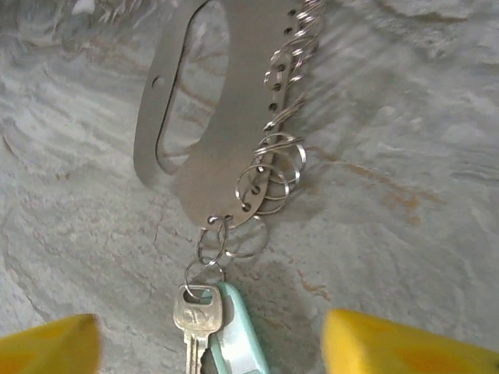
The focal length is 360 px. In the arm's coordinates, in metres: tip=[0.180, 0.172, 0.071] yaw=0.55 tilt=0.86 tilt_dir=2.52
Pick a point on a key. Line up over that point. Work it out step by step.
Key: at (194, 327)
Going straight down, the gripper lands at: (271, 323)
Gap right in the image: about -0.032 m
Gap up in the image: about -0.001 m
Image right, in the arm's axes = (cos(yaw), sin(yaw)) = (cos(0.55), sin(0.55)) = (0.853, 0.523)
Image up, in the arm's axes = (-sin(yaw), cos(yaw)) = (-0.523, 0.853)
Move = gap right * image right + gap up * image up = -0.032 * (0.853, 0.523) + (-0.001) * (-0.523, 0.853) = (-0.027, -0.018) m
Goal = tip + move = (0.180, 0.172) + (-0.027, -0.018) = (0.153, 0.154) m
Distance to move = sqrt((-0.027)^2 + (-0.018)^2) = 0.032 m
Lined up before moving (within 0.02 m)? 0.032 >= 0.02, so no
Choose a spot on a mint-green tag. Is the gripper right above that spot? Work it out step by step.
Mint-green tag: at (235, 354)
Going straight down, the gripper lands at: (271, 323)
Gap right in the image: about -0.015 m
Gap up in the image: about -0.011 m
Image right, in the arm's axes = (cos(yaw), sin(yaw)) = (cos(0.55), sin(0.55)) = (0.853, 0.523)
Image up, in the arm's axes = (-sin(yaw), cos(yaw)) = (-0.523, 0.853)
Move = gap right * image right + gap up * image up = -0.015 * (0.853, 0.523) + (-0.011) * (-0.523, 0.853) = (-0.007, -0.017) m
Goal = tip + move = (0.180, 0.172) + (-0.007, -0.017) = (0.173, 0.155) m
Distance to move = sqrt((-0.007)^2 + (-0.017)^2) = 0.018 m
Lined up (within 0.02 m)? 0.018 < 0.02, so yes
